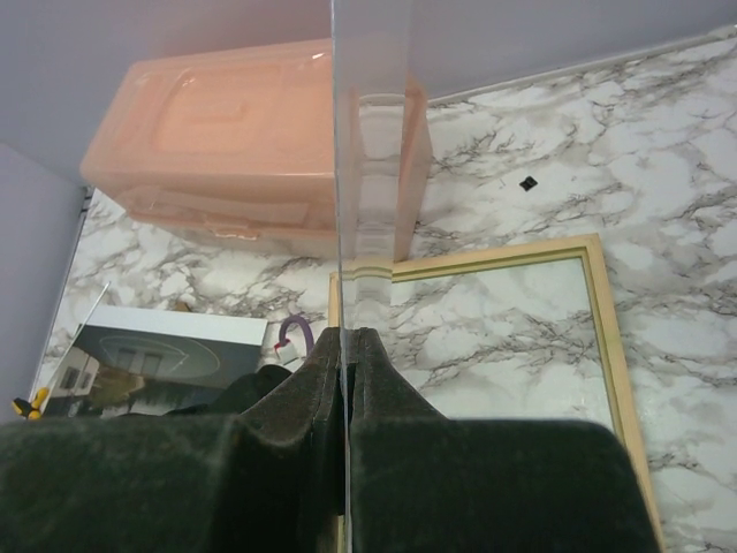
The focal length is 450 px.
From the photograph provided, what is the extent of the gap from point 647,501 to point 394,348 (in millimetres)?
300

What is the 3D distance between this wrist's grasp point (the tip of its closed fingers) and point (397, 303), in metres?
0.443

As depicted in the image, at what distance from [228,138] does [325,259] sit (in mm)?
219

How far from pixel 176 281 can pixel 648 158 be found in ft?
2.304

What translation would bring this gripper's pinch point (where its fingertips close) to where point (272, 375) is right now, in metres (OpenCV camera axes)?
(-0.072, 0.055, 0.205)

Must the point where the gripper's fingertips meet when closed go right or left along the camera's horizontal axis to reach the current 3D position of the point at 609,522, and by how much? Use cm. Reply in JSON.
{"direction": "right", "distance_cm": 2.2}

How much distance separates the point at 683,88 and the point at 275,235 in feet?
1.782

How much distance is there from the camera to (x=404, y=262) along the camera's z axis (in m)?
0.598

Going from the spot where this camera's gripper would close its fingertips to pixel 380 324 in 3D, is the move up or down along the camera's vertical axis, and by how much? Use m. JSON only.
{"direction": "down", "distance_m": 0.038}

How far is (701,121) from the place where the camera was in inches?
21.20

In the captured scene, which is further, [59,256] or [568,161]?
[59,256]

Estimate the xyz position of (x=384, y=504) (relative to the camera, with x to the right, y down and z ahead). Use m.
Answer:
(0.001, 0.015, 0.031)

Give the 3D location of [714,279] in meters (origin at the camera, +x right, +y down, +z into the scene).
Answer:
(0.364, 0.000, 0.474)

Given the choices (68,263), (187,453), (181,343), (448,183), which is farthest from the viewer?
(68,263)

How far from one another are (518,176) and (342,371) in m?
0.555

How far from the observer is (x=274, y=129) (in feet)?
1.573

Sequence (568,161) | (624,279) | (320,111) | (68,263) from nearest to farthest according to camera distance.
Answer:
(320,111) → (624,279) → (568,161) → (68,263)

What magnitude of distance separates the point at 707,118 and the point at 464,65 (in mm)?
311

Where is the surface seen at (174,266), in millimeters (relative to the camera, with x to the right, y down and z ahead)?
(-330, -21, 754)

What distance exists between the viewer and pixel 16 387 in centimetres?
78.9

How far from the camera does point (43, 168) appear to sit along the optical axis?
88.6 centimetres

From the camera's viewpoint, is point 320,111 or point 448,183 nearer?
point 320,111

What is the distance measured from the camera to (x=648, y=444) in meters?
0.442

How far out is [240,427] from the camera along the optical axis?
0.039 meters

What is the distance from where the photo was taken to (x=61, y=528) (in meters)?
0.030

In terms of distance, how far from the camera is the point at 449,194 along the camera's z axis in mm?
623

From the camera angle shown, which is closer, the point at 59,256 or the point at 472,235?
the point at 472,235
